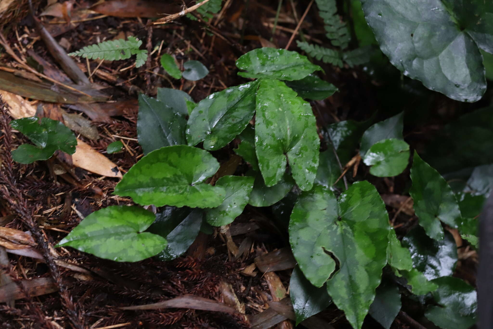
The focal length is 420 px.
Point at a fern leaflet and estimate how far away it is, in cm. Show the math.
Pixel: (115, 50)
Endpoints: (68, 54), (146, 50)
Size in pixels = √((146 - 68)² + (54 - 50)²) = 78 px
Actual size ≈ 8.1 cm
Distance from the camera = focal length × actual size / size in pixels = 420 × 8.1 / 78 = 43.6 cm
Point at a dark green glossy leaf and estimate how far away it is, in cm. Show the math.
Pixel: (285, 135)
Endpoints: (271, 79), (302, 189)
Size in pixels = √((302 - 271)² + (189 - 79)²) = 114 px
Actual size ≈ 10.7 cm
Distance from the camera = focal length × actual size / size in pixels = 420 × 10.7 / 114 = 39.4 cm
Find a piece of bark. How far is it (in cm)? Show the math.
Pixel: (187, 304)
Endpoints: (120, 307), (238, 312)
Size in pixels = √((238 - 120)² + (312 - 307)²) = 118 px
Actual size ≈ 10.2 cm
Distance from the camera = focal length × actual size / size in pixels = 420 × 10.2 / 118 = 36.3 cm
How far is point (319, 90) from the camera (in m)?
0.47
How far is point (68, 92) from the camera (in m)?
0.45
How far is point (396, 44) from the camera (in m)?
0.44
